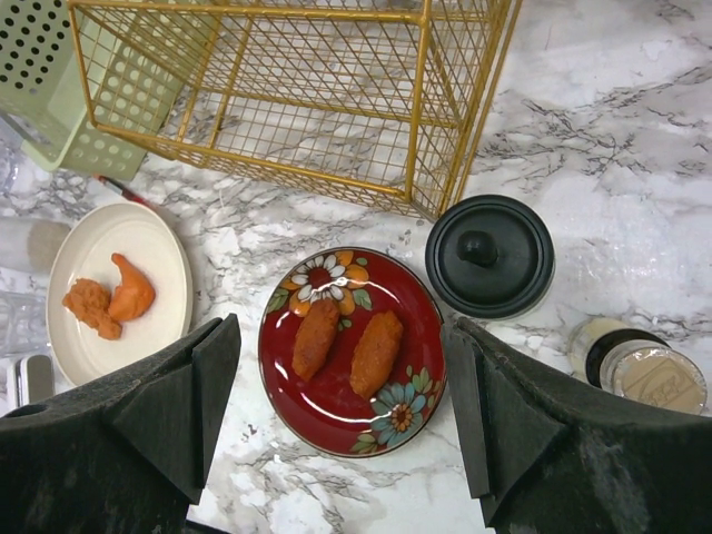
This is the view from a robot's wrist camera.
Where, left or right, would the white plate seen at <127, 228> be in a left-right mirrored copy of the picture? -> Right.
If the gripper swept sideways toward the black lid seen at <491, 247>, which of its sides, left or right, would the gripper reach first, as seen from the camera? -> Left.
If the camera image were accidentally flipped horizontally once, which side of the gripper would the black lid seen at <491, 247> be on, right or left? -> Left.
